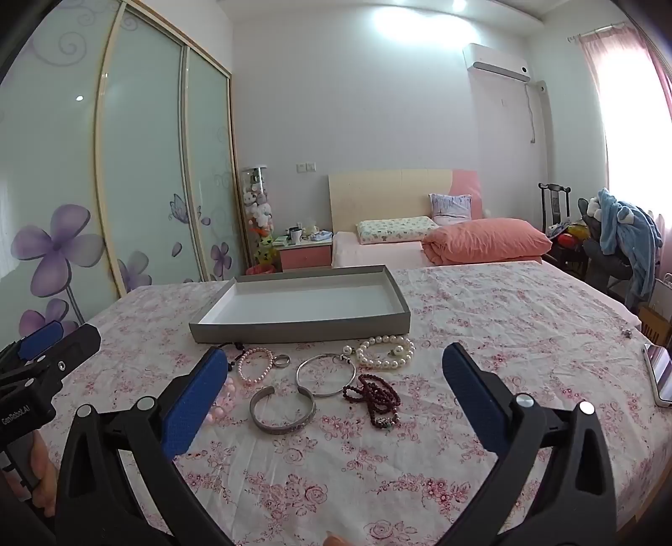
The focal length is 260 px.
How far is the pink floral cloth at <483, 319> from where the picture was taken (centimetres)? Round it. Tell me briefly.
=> The pink floral cloth at <483, 319> is at a depth of 35 centimetres.
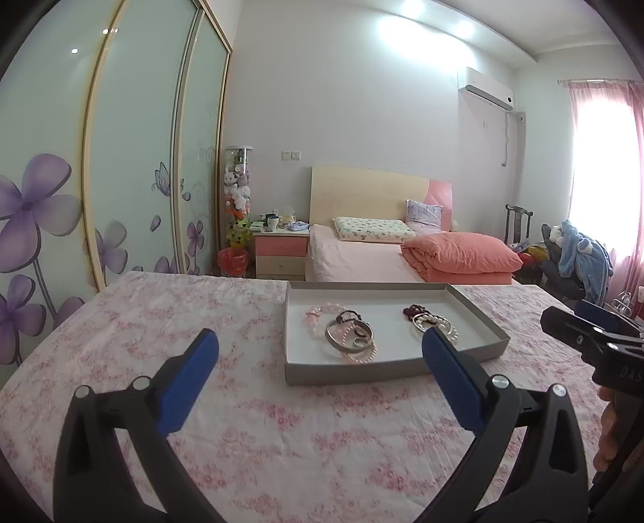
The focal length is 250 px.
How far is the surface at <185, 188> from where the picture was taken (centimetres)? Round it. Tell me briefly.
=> The surface at <185, 188> is at a depth of 146 centimetres.
